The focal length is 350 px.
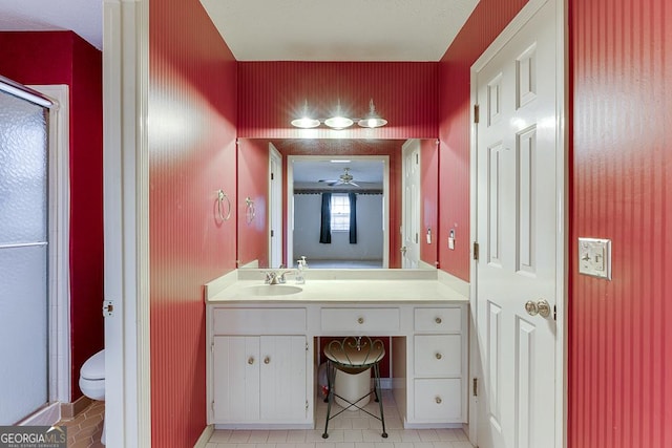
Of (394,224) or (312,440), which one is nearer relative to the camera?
(312,440)

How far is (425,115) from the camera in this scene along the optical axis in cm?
249

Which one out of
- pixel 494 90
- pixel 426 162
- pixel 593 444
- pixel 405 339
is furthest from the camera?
pixel 426 162

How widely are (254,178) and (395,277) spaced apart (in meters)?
1.26

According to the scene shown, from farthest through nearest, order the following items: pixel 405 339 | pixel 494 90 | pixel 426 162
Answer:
1. pixel 426 162
2. pixel 405 339
3. pixel 494 90

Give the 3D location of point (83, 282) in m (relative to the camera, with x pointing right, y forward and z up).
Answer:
(-1.64, 2.28, -0.38)

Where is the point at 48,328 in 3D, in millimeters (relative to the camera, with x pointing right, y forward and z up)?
(-1774, 2162, -648)

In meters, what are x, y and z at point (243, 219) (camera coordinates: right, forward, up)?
(-0.67, 2.51, 0.03)

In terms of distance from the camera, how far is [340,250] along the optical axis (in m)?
2.56

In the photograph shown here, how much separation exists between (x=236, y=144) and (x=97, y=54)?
110cm

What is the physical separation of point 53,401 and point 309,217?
1969mm

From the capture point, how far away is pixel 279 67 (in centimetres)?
247

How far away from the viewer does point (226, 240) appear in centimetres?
228

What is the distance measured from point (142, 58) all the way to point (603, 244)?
1661mm

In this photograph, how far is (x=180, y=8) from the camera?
5.38 ft

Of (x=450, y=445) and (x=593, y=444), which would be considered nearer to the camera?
(x=593, y=444)

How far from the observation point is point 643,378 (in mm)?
854

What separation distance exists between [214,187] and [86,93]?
113 centimetres

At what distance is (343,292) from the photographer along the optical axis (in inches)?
85.2

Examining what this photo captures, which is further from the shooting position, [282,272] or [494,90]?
[282,272]

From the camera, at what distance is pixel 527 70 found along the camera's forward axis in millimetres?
1380

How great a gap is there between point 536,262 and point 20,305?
2.67 metres

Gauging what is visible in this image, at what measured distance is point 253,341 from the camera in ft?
6.41
